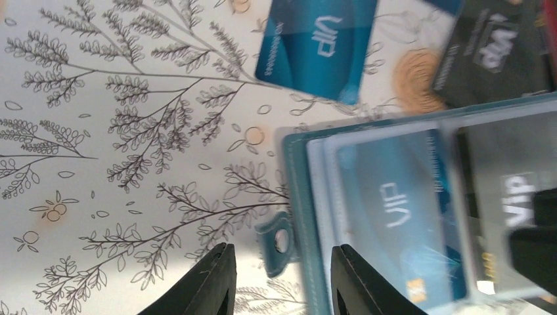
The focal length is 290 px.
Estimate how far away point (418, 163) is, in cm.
13.6
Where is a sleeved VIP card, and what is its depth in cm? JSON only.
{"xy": [492, 70], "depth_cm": 15.4}
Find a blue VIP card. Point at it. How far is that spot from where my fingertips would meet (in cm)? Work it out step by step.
Where the fingertips would meet: at (285, 259), depth ~ 9.5 cm
Blue VIP card: at (318, 32), depth ~ 14.3 cm
Ahead = object depth - fingertip depth = 14.3 - 9.5 = 4.8 cm
Right of the fingertips ~ 1.8 cm
Down from the fingertips ~ -9.7 cm
Straight-line distance = sqrt(ahead**2 + right**2 + down**2) = sqrt(4.8**2 + 1.8**2 + (-9.7)**2) = 11.0 cm
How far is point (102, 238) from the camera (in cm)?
12.8
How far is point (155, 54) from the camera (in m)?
0.133
